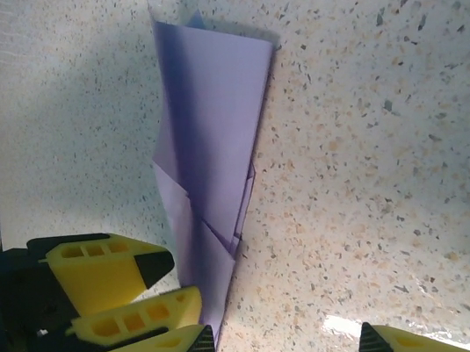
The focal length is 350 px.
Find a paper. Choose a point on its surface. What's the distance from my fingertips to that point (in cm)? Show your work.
Where the fingertips would meet: pixel (287, 341), depth ≈ 9.3 cm
Paper: pixel (213, 72), depth ≈ 18.5 cm
Ahead = object depth - fingertip depth = 18.5 - 9.3 = 9.2 cm
Right of the fingertips ≈ -3.8 cm
Down from the fingertips ≈ -11.1 cm
Straight-line distance = sqrt(ahead^2 + right^2 + down^2) = sqrt(9.2^2 + (-3.8)^2 + (-11.1)^2) = 14.9 cm
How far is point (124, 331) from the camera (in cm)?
14.3
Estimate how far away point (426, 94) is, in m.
0.12
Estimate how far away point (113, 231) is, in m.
0.29
